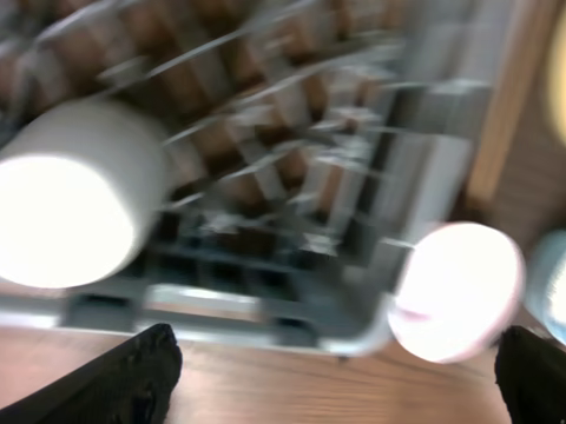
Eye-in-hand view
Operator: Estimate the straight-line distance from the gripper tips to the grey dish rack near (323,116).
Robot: about 8.0 in
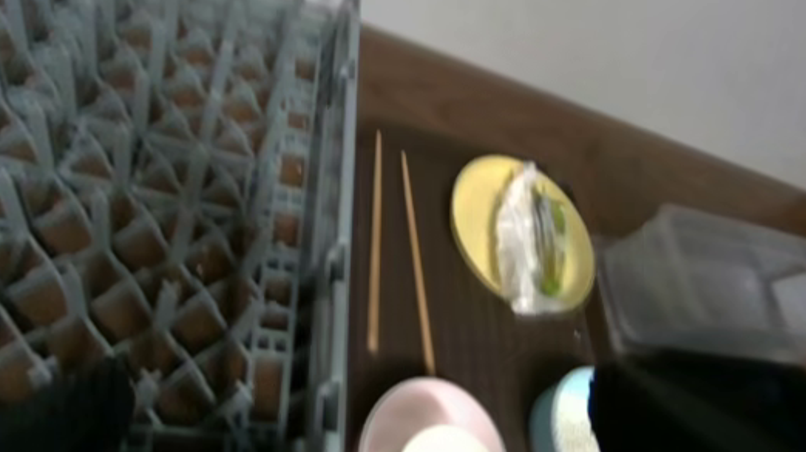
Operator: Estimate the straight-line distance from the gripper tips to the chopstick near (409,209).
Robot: about 16.8 in
